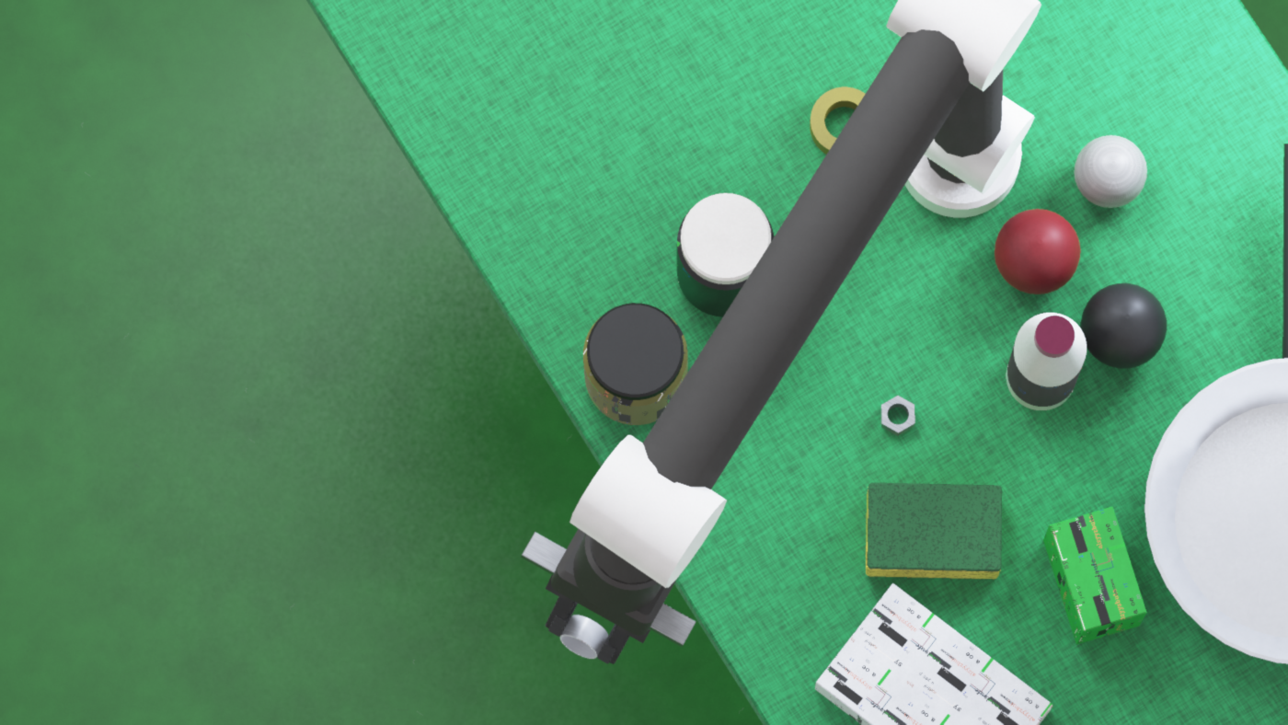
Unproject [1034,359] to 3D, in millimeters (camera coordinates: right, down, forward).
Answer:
(296, -2, 3882)

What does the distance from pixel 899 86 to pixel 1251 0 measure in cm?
156.4

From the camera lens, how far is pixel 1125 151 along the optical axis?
3.988m

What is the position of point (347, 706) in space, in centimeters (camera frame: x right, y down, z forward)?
(-27.9, 32.3, 482.6)

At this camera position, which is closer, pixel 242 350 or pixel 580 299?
pixel 580 299

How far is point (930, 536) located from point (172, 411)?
1.163 m

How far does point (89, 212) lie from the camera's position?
4.928 m

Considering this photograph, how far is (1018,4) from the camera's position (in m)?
3.467

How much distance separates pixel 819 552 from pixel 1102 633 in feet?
0.747

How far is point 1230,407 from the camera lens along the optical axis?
398.3 centimetres

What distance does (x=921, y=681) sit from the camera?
391.9 cm

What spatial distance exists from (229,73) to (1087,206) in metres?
1.199

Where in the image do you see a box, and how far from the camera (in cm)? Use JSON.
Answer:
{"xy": [923, 673], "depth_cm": 392.1}

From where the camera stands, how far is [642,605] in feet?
11.691

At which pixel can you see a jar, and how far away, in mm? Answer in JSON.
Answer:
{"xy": [634, 362], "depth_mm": 3908}

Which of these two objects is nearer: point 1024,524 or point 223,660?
point 1024,524

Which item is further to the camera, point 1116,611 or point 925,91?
point 1116,611

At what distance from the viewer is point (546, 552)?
142.29 inches

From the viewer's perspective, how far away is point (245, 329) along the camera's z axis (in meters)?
4.903
